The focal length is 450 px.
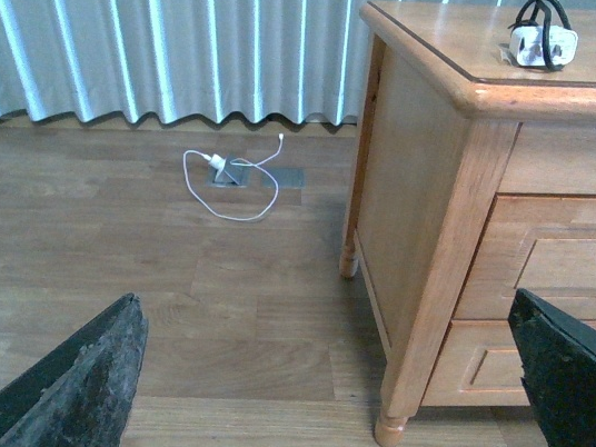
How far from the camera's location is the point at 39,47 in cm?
132.9

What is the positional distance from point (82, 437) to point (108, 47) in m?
1.499

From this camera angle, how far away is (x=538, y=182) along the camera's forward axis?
371 mm

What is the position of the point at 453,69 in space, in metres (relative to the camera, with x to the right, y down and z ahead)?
(0.119, -0.118, 0.344)

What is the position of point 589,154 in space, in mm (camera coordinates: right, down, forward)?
(230, -55, 357)

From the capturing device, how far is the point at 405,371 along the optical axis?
0.510m

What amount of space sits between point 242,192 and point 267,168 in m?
0.161

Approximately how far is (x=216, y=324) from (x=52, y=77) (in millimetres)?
1086

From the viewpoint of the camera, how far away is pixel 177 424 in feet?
2.082

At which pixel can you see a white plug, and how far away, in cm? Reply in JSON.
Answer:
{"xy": [219, 167], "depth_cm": 126.7}

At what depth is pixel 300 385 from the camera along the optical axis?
0.707m

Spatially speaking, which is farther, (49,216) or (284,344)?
(49,216)

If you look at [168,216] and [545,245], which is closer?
[545,245]

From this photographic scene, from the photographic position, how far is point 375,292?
67.3 centimetres

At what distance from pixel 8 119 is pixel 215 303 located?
3.870 feet

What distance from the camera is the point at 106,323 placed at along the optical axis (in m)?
0.083

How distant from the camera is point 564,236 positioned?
40.6 centimetres

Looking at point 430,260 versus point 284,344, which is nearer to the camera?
point 430,260
